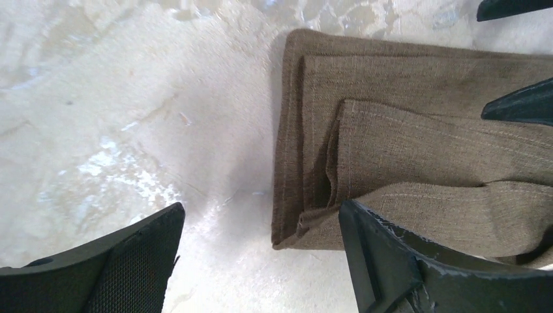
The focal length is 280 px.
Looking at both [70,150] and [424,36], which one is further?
[424,36]

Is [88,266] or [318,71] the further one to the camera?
[318,71]

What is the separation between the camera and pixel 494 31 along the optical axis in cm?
21.7

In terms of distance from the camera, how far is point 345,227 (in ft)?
0.518

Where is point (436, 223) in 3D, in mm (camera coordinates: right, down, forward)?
(106, 44, 190)

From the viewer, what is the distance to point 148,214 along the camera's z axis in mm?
195

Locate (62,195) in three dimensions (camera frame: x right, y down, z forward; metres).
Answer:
(-0.147, 0.024, 0.186)

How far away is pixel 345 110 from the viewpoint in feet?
0.641

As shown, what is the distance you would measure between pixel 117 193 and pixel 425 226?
211 millimetres

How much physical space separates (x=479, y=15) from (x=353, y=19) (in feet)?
0.283

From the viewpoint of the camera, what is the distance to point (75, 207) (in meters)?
0.188

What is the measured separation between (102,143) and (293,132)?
0.425ft

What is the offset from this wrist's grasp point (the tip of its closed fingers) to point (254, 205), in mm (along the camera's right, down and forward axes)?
(-11, 9, 57)

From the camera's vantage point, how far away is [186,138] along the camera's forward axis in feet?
0.634

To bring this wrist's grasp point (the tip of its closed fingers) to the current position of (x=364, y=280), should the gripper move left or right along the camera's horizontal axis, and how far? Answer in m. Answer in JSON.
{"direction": "right", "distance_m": 0.046}

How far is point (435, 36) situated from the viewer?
8.30 inches

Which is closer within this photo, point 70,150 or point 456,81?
point 70,150

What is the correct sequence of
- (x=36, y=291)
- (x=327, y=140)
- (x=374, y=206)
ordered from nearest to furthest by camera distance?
1. (x=36, y=291)
2. (x=374, y=206)
3. (x=327, y=140)

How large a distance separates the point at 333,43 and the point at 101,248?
18.0cm

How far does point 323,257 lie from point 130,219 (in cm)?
14.4

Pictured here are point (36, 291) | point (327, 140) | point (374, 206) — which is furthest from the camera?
point (327, 140)

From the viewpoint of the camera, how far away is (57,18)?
17.4cm

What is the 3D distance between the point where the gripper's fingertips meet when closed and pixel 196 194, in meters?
0.072

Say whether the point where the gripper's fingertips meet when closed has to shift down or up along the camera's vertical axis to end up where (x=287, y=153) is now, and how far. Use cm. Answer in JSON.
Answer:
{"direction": "up", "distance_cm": 2.9}

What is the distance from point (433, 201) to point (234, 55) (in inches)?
6.55

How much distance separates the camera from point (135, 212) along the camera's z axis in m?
0.194

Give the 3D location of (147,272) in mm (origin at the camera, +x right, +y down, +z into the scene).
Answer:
(-52, 45, 110)
